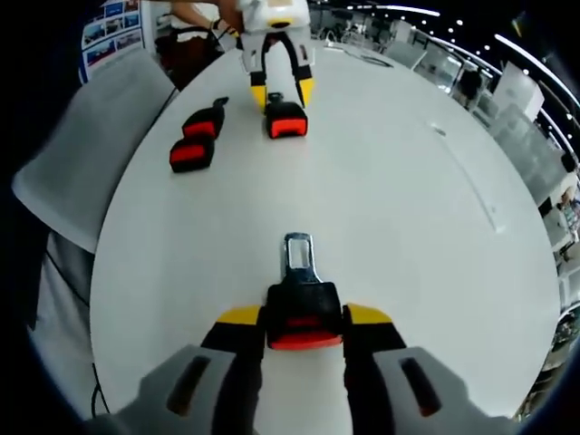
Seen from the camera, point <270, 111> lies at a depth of 21.8 centimeters.
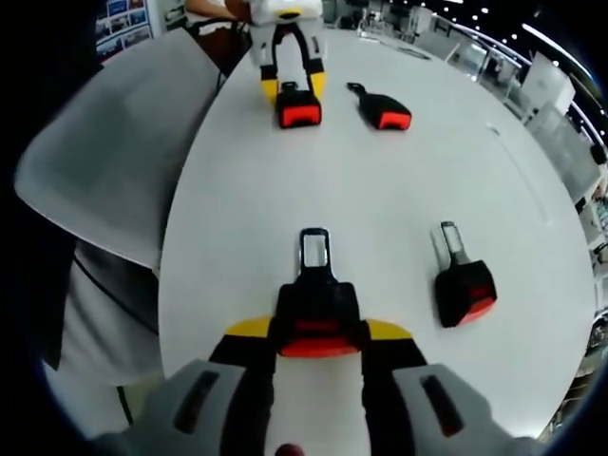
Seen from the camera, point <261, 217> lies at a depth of 16.2 centimeters.
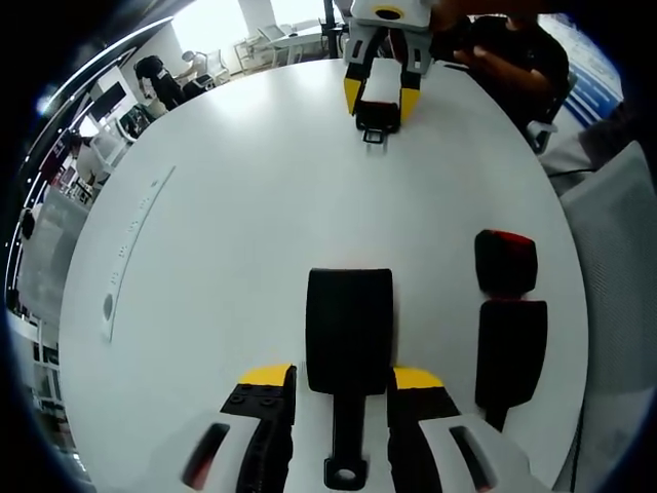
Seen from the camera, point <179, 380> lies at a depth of 13.4 centimeters.
